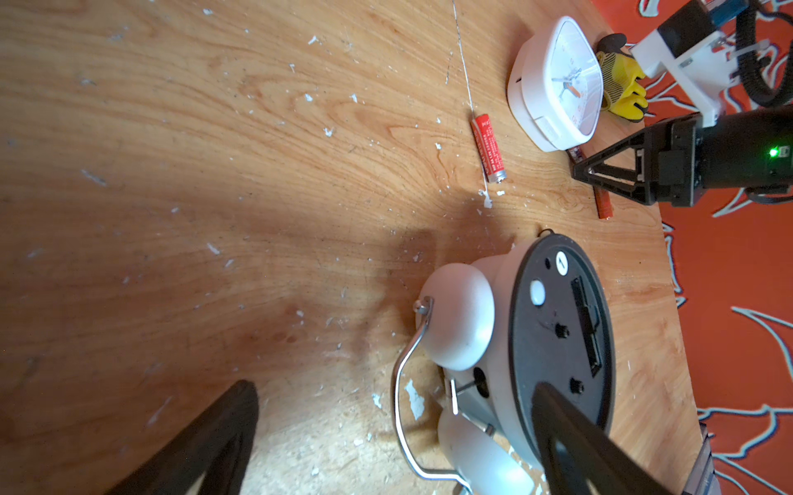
Question: In the camera view, does sliding the round white alarm toward the thin metal handle mean moving it right or left?
Answer: Left

Question: In an image editor, if I drag the gripper horizontally until it overlaps the battery at column 480, row 124, which direction, left or right, do I drag?
Answer: Right

Question: Supposing the image were spun a quarter turn four times, would the round white alarm lie to the left or right of the thin metal handle?
Answer: Right

Question: In a camera frame with z pointing forward, is the z-offset from the battery at column 480, row 124 to the thin metal handle positive or negative?
Answer: Negative

Question: Suppose one were moved onto the camera's line of sight to the other, both keeping their distances. Which of the round white alarm or the thin metal handle would be blocked?
Answer: The round white alarm

Question: Sweeping your gaze up the frame from its lower edge, which would you notice first, the thin metal handle or the round white alarm?
Answer: The thin metal handle

